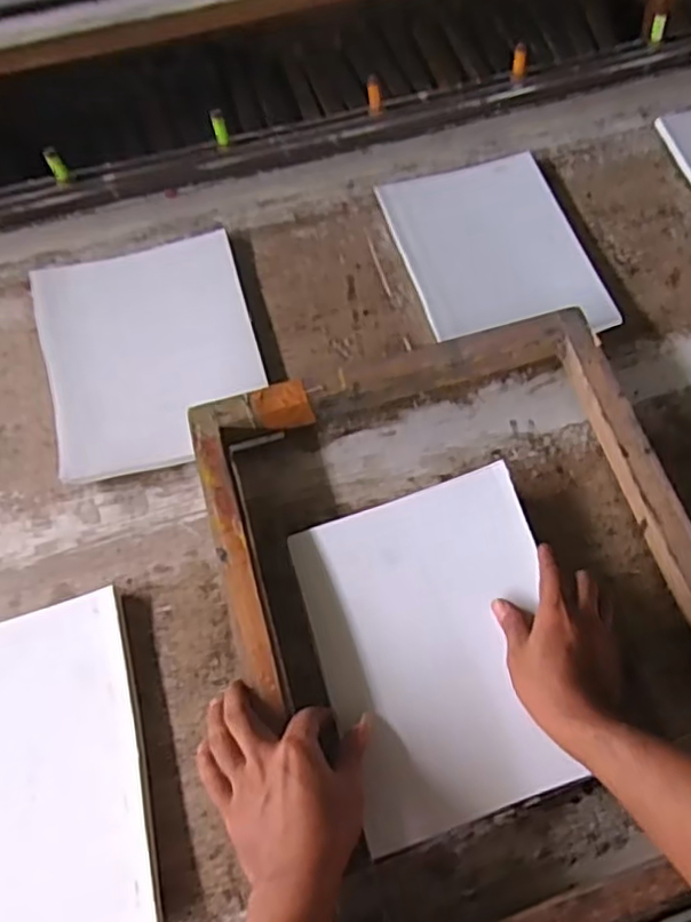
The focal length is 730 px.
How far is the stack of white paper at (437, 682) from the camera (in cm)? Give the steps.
Endpoints: (400, 497), (487, 816)
True span ≈ 28.1 cm
Apparent span = √((487 − 400)² + (816 − 497)²) = 331 px
Distance = focal length × true span ÷ apparent span = 730 × 28.1 ÷ 331 = 62.0 cm
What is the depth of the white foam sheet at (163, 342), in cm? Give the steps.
Endpoints: (48, 381), (256, 335)
True span ≈ 22.6 cm
Apparent span = √((256 − 48)² + (381 − 335)²) = 213 px
Distance = focal length × true span ÷ apparent span = 730 × 22.6 ÷ 213 = 77.5 cm
